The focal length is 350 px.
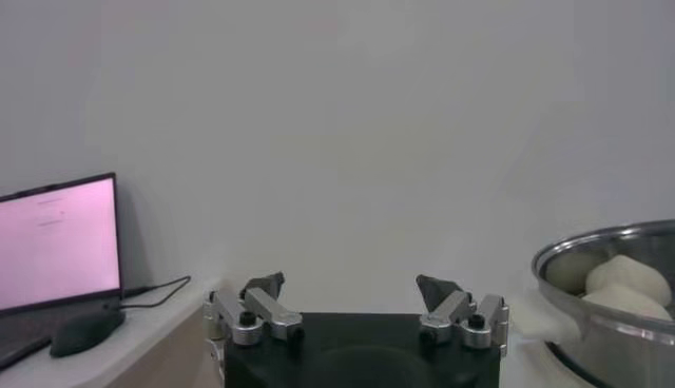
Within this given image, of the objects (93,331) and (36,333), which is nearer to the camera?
(93,331)

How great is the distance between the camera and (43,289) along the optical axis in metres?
0.67

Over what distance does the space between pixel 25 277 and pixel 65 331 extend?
34.3 cm

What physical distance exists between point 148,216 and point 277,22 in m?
0.46

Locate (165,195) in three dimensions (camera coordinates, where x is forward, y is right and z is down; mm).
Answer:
(698, -352, 0)

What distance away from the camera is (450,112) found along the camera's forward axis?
623 mm

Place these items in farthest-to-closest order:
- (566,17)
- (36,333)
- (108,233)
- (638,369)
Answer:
(108,233) > (566,17) > (36,333) > (638,369)

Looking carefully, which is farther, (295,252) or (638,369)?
(295,252)

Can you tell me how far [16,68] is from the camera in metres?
0.70

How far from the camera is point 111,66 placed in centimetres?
68.3

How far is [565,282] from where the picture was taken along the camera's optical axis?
0.42 metres

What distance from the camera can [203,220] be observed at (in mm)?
695

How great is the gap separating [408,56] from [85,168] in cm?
68.2

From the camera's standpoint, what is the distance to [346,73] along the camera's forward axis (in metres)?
0.64

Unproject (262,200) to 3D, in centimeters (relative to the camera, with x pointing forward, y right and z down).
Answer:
(67.8, -15.0, 1.1)

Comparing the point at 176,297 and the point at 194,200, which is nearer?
the point at 176,297

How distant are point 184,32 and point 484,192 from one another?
2.107 feet

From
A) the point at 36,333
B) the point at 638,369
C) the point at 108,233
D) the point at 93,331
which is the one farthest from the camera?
the point at 108,233

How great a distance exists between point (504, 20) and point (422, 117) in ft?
0.70

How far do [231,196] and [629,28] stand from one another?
0.76 meters

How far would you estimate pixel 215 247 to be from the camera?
69.7 centimetres

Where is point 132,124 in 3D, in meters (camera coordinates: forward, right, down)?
(0.691, -0.415, -0.141)

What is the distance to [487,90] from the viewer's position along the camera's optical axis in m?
0.61
